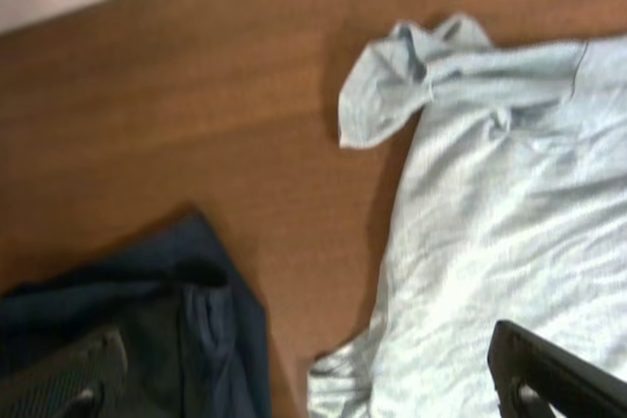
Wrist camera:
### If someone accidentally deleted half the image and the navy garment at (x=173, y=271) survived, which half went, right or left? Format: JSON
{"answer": "right"}

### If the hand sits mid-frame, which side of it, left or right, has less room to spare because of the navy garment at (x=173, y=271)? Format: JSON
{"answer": "left"}

